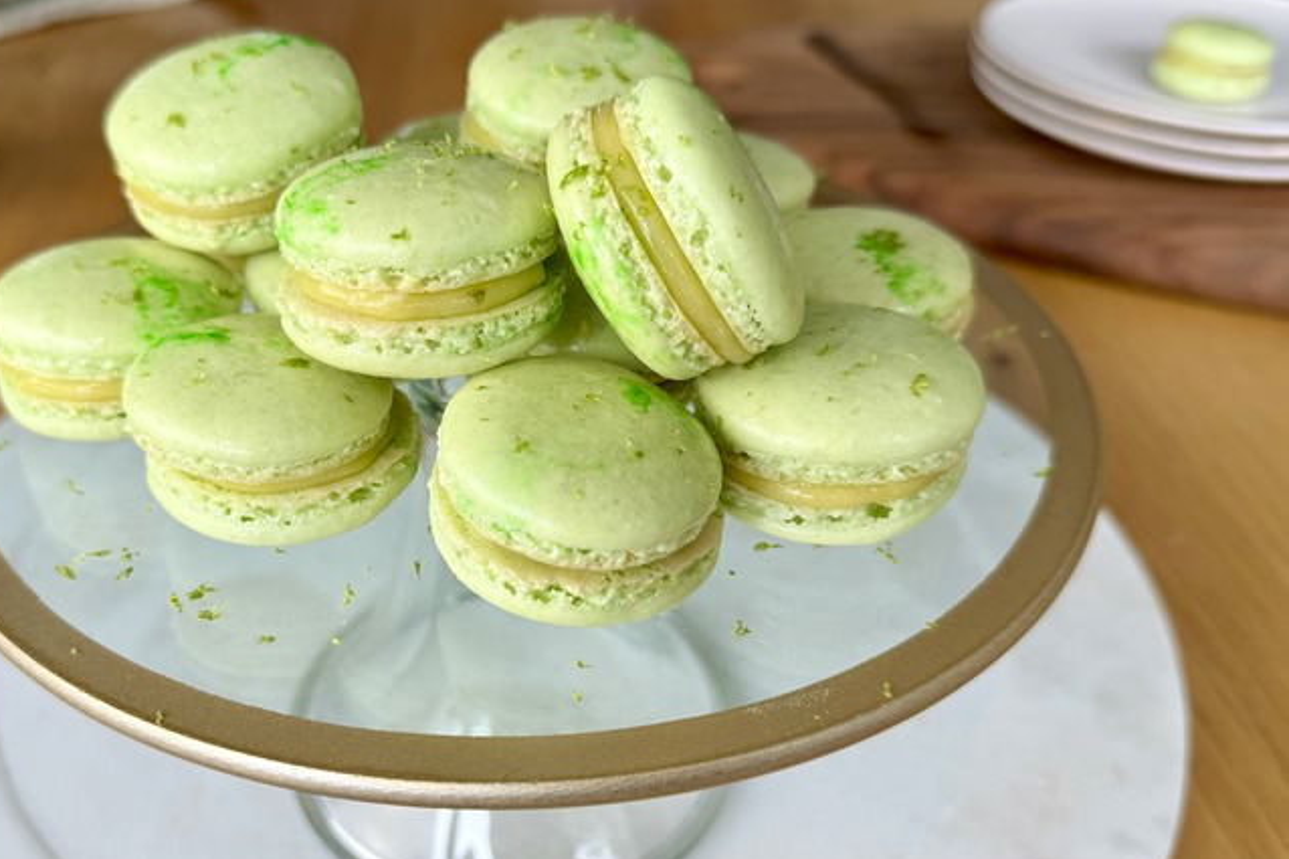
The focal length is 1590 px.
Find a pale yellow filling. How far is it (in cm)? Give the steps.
Position in the image: (661, 239)
Opposite edges: (590, 112), (734, 362)
Apparent size = √((734 − 590)² + (362 − 112)²) = 289 px
Physical size ≈ 4.8 cm
Distance from the camera = focal length × physical size ÷ apparent size = 1590 × 4.8 ÷ 289 = 26.4 cm
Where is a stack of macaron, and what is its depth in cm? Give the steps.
Position in the image: (502, 292)
Opposite edges: (17, 267), (978, 380)
Apparent size = √((978 − 17)² + (380 − 267)²) = 968 px
Physical size ≈ 17.0 cm
Distance from the camera = focal length × physical size ÷ apparent size = 1590 × 17.0 ÷ 968 = 27.9 cm
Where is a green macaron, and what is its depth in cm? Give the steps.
Position in the image: (673, 229)
Opposite edges: (605, 102), (744, 360)
Apparent size = √((744 − 605)² + (360 − 102)²) = 293 px
Physical size ≈ 4.9 cm
Distance from the camera = focal length × physical size ÷ apparent size = 1590 × 4.9 ÷ 293 = 26.6 cm
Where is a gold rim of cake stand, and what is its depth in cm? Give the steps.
Position in the image: (566, 752)
Opposite edges: (17, 663), (1051, 599)
Apparent size = √((1051 − 17)² + (663 − 599)²) = 1036 px
Physical size ≈ 15.8 cm
Distance from the camera = focal length × physical size ÷ apparent size = 1590 × 15.8 ÷ 1036 = 24.2 cm
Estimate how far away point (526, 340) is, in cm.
28.4
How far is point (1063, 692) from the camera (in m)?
0.353
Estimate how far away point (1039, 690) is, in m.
0.354
